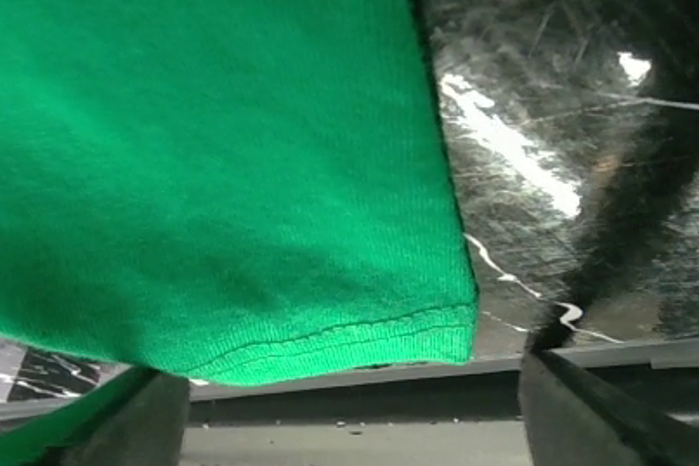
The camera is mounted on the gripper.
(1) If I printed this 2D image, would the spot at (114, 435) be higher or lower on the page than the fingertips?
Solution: The spot at (114, 435) is lower in the 2D image.
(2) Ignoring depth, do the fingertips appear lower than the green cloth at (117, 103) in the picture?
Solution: Yes.
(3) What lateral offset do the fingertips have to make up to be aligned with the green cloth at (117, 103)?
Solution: In the left-right direction, the green cloth at (117, 103) is displaced from the claw by 28 mm left.
